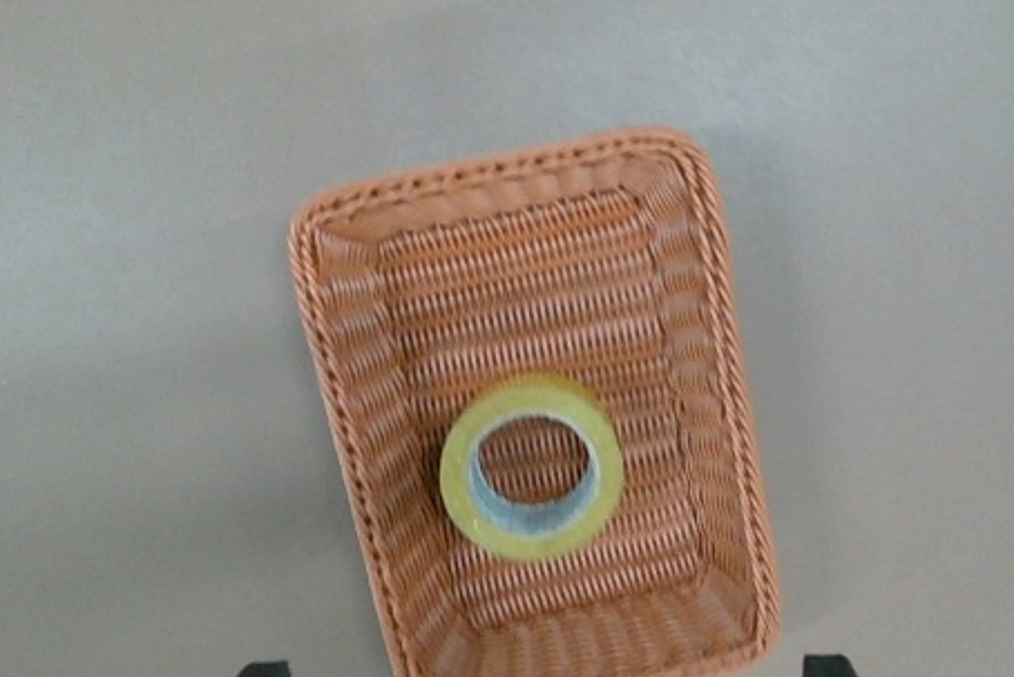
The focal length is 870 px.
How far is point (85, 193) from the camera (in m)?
0.534
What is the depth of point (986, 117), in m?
0.541
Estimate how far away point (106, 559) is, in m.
0.582
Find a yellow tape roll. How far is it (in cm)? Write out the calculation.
Pixel: (508, 528)
Edges: (442, 497), (616, 439)
Apparent span = sqrt((616 - 442)^2 + (497 - 439)^2) = 183 px
Actual span: about 11.1 cm
Distance = focal length * actual span / apparent span = 870 * 11.1 / 183 = 52.8 cm
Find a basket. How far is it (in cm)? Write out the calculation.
Pixel: (572, 260)
Edges: (342, 467), (744, 388)
Apparent span = sqrt((744 - 342)^2 + (467 - 388)^2) = 410 px
Actual span: about 24.2 cm
Distance = focal length * actual span / apparent span = 870 * 24.2 / 410 = 51.4 cm
